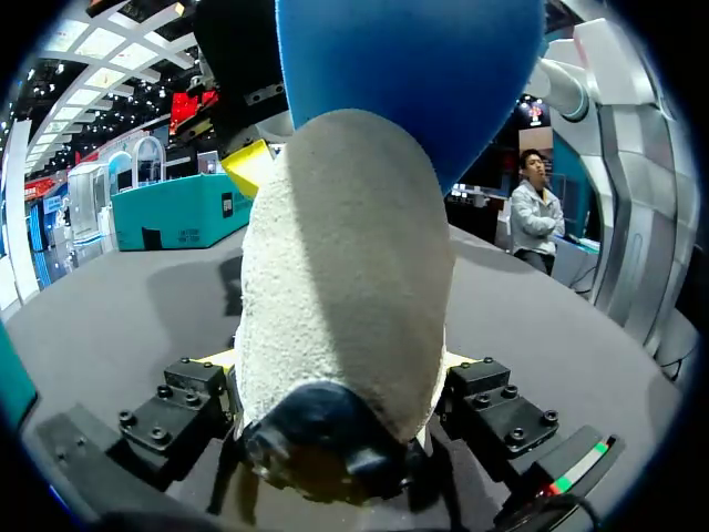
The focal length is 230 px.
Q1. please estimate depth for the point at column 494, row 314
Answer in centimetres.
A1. about 20.3cm

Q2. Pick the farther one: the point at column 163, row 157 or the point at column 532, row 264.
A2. the point at column 163, row 157

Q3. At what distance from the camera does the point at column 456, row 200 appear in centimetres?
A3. about 242.5cm

